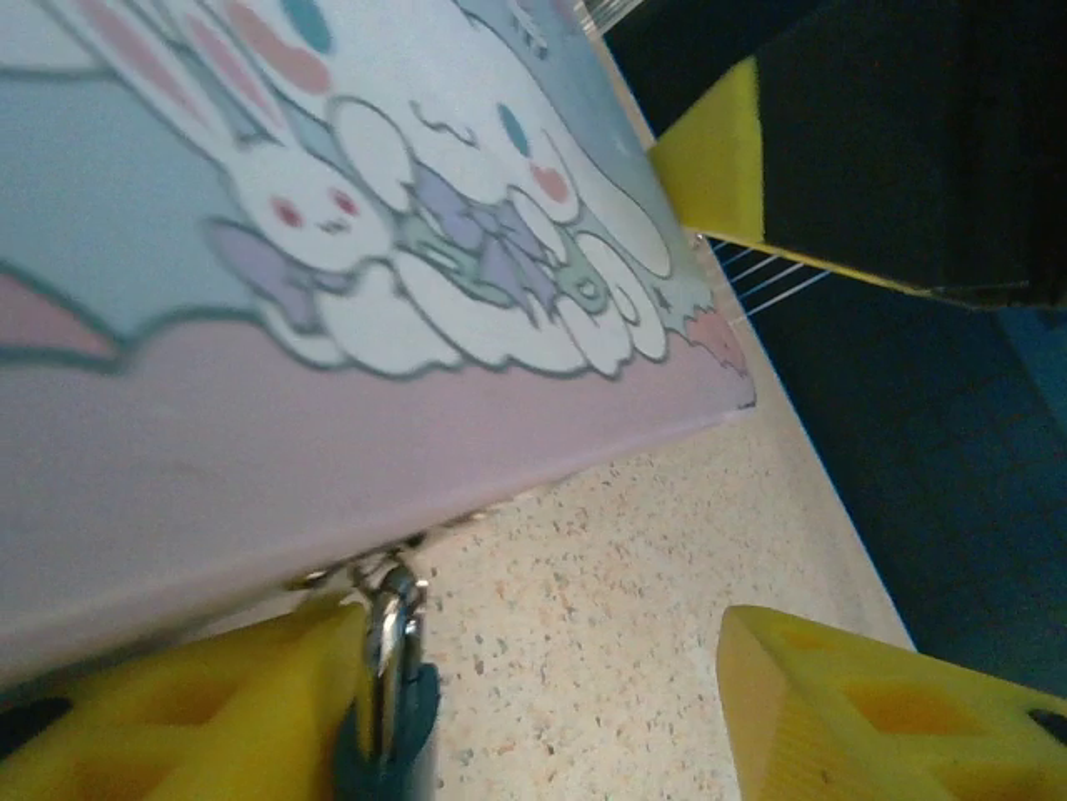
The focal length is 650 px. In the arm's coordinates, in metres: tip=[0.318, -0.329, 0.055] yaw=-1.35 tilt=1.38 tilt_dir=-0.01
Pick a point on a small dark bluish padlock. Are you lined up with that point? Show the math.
Small dark bluish padlock: at (397, 771)
Going straight down, the gripper lands at: (348, 707)
Error right in the image: about -0.010 m, after correcting for the viewing angle (in raw pixels, the point is right of the landing spot)
Error up in the image: about -0.018 m
Image right, in the arm's axes = (cos(yaw), sin(yaw)) = (cos(-1.35), sin(-1.35)) = (0.219, -0.976)
Image up, in the arm's axes = (-sin(yaw), cos(yaw)) = (0.976, 0.219)
Move = error right * image right + error up * image up = -0.010 * (0.219, -0.976) + (-0.018) * (0.976, 0.219) = (-0.020, 0.006) m
Goal = tip + move = (0.318, -0.329) + (-0.020, 0.006) = (0.298, -0.323) m
Length of the move = sqrt((-0.020)^2 + 0.006^2) = 0.021 m
Lined up (within 0.02 m)? 0.021 >= 0.02, so no
